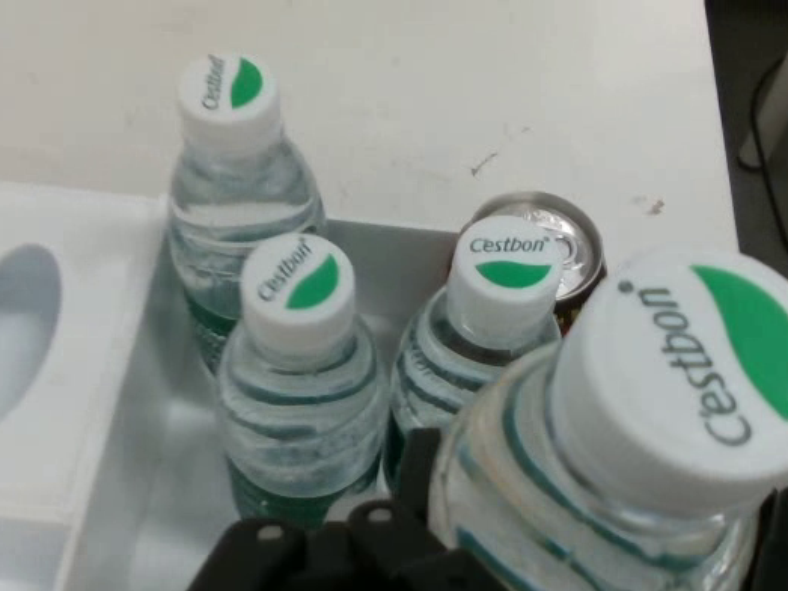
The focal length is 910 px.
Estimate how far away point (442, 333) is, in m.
0.30
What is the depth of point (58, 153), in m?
0.51
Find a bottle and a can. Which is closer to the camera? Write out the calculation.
Bottle: at (244, 189), depth ≈ 31.8 cm
Can: at (556, 214), depth ≈ 35.9 cm
Compare the depths: 31.8 < 35.9
Closer: bottle
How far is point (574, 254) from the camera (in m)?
0.35
